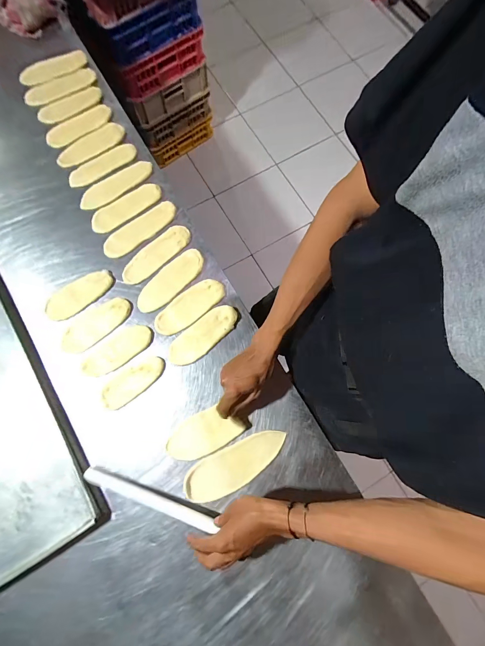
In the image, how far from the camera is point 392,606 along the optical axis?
1.689 feet

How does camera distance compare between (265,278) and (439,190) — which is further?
(265,278)

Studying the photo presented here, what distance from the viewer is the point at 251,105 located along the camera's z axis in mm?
1735

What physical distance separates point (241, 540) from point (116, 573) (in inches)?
10.80

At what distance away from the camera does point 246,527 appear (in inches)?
16.94

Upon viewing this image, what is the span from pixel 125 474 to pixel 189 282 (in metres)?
0.402

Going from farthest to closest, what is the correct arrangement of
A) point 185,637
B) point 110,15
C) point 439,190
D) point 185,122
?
point 185,122
point 110,15
point 185,637
point 439,190

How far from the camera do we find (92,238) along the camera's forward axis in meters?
0.666

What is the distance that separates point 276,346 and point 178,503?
0.333 m

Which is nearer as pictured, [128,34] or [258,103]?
[128,34]

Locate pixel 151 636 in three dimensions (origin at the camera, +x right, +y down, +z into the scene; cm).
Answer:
(-15.4, 53.4, 50.3)

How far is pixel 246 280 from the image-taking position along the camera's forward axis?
150.6cm

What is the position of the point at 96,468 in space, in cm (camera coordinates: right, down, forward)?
(-27.8, 27.6, 56.1)

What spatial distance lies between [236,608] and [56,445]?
0.442m

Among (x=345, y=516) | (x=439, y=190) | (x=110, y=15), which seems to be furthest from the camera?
(x=110, y=15)

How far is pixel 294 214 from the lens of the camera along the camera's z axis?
69.04 inches

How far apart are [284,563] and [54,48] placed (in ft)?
4.340

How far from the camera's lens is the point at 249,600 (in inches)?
20.30

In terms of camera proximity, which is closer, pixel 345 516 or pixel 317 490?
pixel 345 516

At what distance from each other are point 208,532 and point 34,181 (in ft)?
2.793

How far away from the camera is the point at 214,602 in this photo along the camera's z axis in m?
0.516

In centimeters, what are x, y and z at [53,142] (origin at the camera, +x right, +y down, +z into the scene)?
(-45.2, -43.1, 70.7)

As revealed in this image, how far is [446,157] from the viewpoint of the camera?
212 mm
